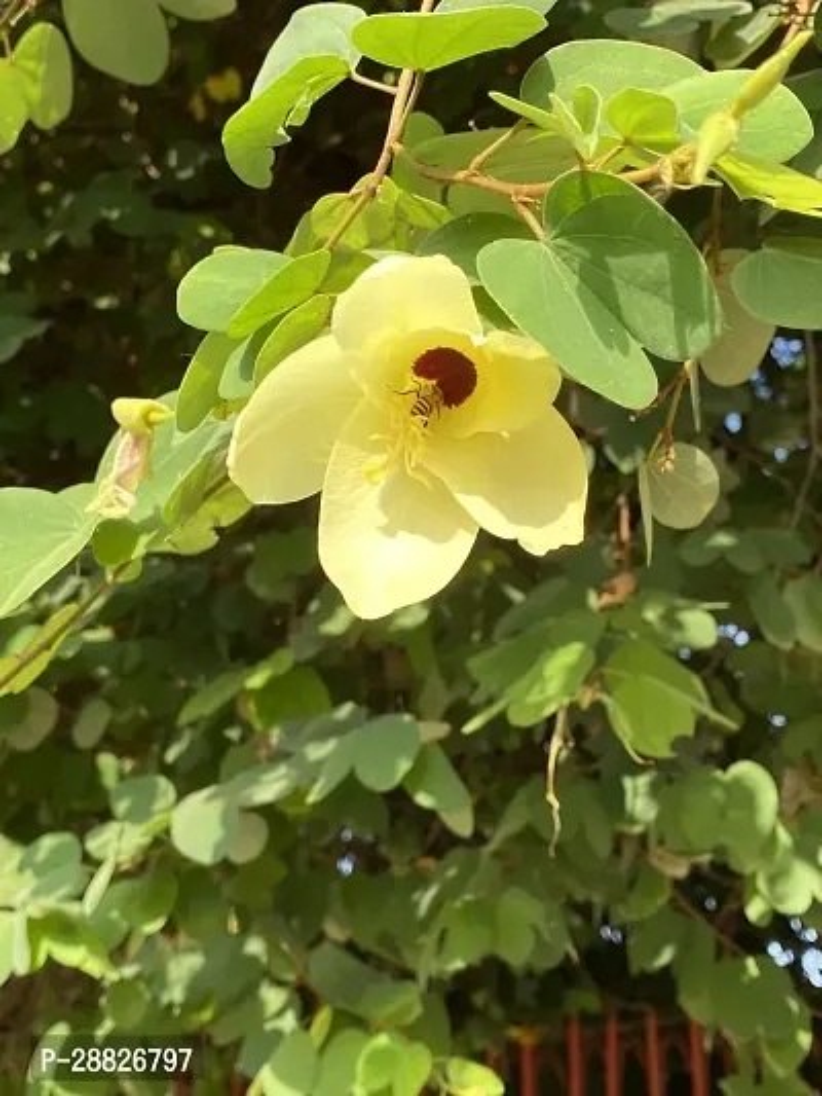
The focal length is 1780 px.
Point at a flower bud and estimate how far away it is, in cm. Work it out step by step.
Position in the image: (769, 77)
Endpoints: (732, 114), (810, 31)
Size in pixels = √((810 - 732)² + (114 - 31)²) = 114 px
Real size ≈ 1.8 cm
Distance = focal length · real size / size in pixels = 1780 · 1.8 / 114 = 28.1 cm
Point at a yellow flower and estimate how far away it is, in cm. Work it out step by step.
Position in the image: (414, 436)
Endpoints: (270, 375), (582, 510)
Size in pixels = √((582 - 270)² + (510 - 375)²) = 340 px
Real size ≈ 6.3 cm
Distance = focal length · real size / size in pixels = 1780 · 6.3 / 340 = 33.0 cm
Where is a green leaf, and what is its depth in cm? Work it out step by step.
Position in the image: (442, 35)
Endpoints: (354, 44), (543, 23)
Size in pixels = √((543 - 354)² + (44 - 23)²) = 190 px
Real size ≈ 3.4 cm
Distance = focal length · real size / size in pixels = 1780 · 3.4 / 190 = 31.9 cm
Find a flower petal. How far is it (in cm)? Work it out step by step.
Position in the image: (387, 527)
Endpoints: (346, 424), (416, 601)
Size in pixels = √((416 - 346)² + (601 - 424)²) = 190 px
Real size ≈ 3.5 cm
Distance = focal length · real size / size in pixels = 1780 · 3.5 / 190 = 32.8 cm
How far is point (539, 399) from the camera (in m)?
0.33
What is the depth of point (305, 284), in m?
0.33
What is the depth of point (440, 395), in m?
0.33
